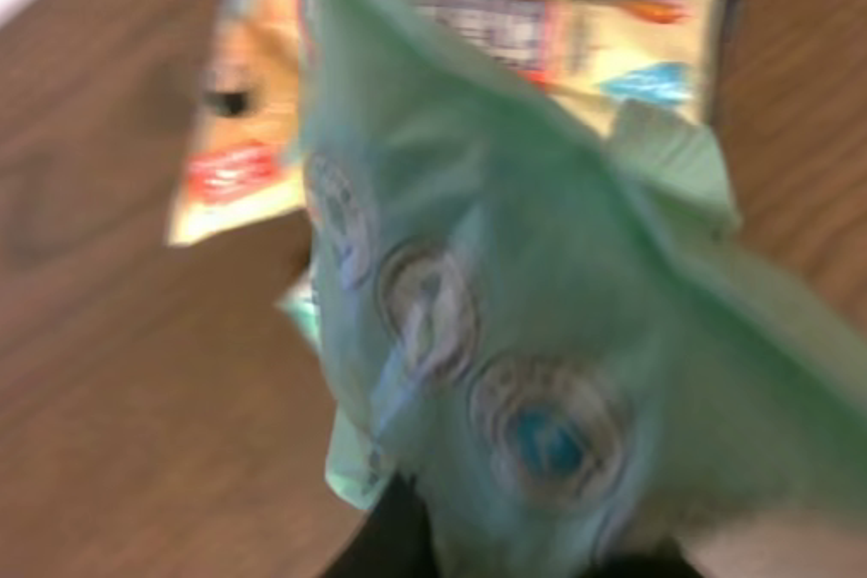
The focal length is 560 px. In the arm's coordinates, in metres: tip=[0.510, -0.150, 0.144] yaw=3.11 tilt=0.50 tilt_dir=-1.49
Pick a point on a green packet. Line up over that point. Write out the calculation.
Green packet: at (556, 434)
Spot straight below the gripper: (506, 371)
Offset right in the picture ~ 0.011 m
Offset up in the picture ~ 0.010 m, ignoring height (the point only appears below the landing spot because of the viewpoint)
Picture right, in the arm's axes = (cos(yaw), sin(yaw)) = (cos(3.11), sin(3.11)) = (-1.000, 0.032)
Picture up, in the arm's axes = (-sin(yaw), cos(yaw)) = (-0.032, -1.000)
Move = offset right * picture right + offset up * picture up = 0.011 * (-1.000, 0.032) + 0.010 * (-0.032, -1.000) = (-0.011, -0.010) m
Target = tip + move = (0.510, -0.150) + (-0.011, -0.010) = (0.499, -0.160) m
Length of the move = sqrt((-0.011)**2 + (-0.010)**2) = 0.015 m
Lined up already (within 0.02 m)? 0.015 < 0.02, so yes
